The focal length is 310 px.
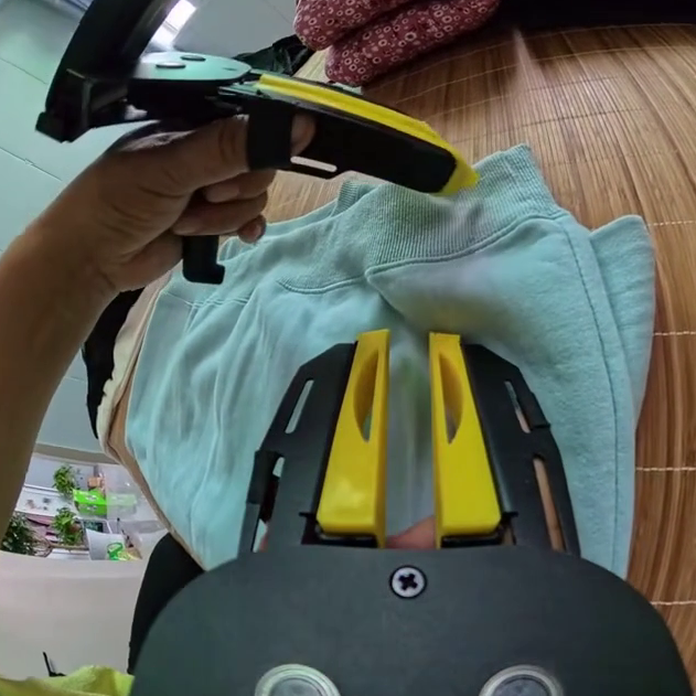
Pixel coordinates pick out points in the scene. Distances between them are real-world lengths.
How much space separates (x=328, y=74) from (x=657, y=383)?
566 mm

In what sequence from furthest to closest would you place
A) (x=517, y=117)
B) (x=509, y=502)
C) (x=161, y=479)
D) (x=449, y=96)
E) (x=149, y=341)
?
(x=149, y=341) > (x=161, y=479) > (x=449, y=96) > (x=517, y=117) > (x=509, y=502)

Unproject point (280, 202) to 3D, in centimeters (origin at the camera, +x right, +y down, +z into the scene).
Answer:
(-10.0, -20.1, 40.5)

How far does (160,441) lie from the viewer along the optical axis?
0.366 metres

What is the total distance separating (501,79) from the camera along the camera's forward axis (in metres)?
0.223

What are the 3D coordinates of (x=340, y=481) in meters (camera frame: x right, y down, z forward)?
(-0.003, 0.032, 0.070)

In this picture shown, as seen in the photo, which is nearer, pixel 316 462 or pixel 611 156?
pixel 316 462

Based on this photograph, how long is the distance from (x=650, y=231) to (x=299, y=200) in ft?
1.227

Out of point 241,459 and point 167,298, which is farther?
point 167,298

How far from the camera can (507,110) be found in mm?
207

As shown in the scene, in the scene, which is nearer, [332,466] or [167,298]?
[332,466]

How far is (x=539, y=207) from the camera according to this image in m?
0.137

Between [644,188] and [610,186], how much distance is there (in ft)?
0.080

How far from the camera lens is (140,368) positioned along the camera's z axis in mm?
472

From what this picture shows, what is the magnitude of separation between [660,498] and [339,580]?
6.35 inches

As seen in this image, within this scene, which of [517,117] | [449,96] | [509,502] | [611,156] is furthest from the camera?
[449,96]

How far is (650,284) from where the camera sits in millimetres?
94

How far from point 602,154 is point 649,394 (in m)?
0.172

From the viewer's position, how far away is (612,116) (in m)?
0.139

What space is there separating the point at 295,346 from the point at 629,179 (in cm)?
27.1

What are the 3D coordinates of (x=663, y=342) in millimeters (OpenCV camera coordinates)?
(162, -3, 104)

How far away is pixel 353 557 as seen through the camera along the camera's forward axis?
1.93 inches

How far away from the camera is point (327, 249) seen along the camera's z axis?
25.8 centimetres
